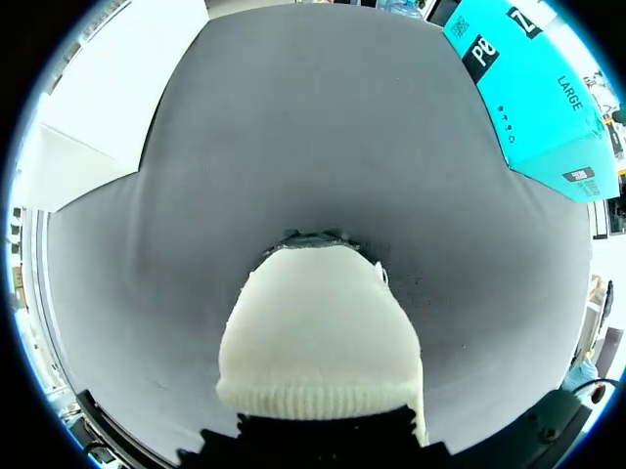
The distance between the lens and the surface at (446, 149) is 0.151 meters.
The distance between the lens and the surface at (310, 132) is 0.142 meters.
The distance between the lens and the surface at (215, 335) is 0.133 meters.
